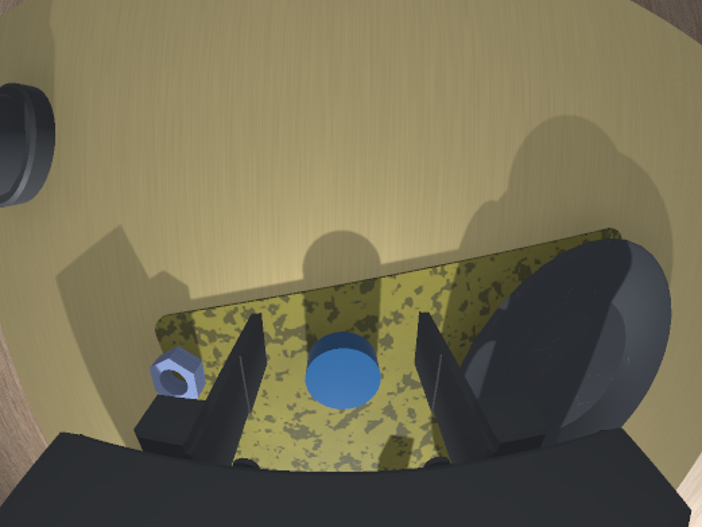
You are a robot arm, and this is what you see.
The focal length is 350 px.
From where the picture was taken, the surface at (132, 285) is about 195 mm away.
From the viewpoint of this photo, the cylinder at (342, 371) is 190 mm away.
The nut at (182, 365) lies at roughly 191 mm from the camera.
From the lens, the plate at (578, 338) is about 213 mm away.
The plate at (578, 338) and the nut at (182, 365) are 272 mm apart.
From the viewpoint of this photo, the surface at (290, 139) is 177 mm away.
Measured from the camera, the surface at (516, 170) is 187 mm away.
